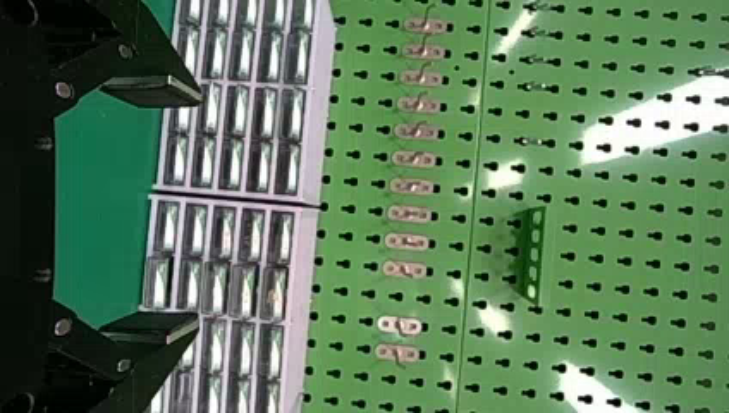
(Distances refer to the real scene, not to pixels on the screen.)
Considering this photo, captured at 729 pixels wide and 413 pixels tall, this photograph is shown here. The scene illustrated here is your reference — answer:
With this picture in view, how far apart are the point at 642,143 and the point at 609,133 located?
0.197ft

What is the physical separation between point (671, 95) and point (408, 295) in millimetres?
593

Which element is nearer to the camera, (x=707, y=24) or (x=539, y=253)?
(x=539, y=253)

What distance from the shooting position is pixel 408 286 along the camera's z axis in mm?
671

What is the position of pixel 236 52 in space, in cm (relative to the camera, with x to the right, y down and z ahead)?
(-19.1, -23.2, 54.4)

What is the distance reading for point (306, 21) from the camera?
1.747ft

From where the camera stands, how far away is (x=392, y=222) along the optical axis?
2.213ft

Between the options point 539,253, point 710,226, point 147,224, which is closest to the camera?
point 147,224

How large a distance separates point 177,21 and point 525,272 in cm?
68.2

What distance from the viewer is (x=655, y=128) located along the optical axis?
0.657m

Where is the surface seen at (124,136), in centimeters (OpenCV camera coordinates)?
(-31.8, -9.7, 48.4)

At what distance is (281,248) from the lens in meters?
0.523

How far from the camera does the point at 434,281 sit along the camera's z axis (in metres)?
0.668

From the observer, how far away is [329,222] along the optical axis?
682 millimetres

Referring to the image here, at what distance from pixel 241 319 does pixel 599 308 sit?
60.2 centimetres

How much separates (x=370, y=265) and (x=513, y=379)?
0.323 m

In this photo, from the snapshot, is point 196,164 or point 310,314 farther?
point 310,314

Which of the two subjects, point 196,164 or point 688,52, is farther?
point 688,52

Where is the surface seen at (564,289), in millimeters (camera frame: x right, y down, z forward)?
(353, 142, 655)

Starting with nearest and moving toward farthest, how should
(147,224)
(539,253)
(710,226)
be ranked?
(147,224)
(539,253)
(710,226)

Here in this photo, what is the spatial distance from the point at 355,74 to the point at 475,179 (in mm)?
295

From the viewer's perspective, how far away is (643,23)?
664 mm

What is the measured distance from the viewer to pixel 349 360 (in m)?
0.672
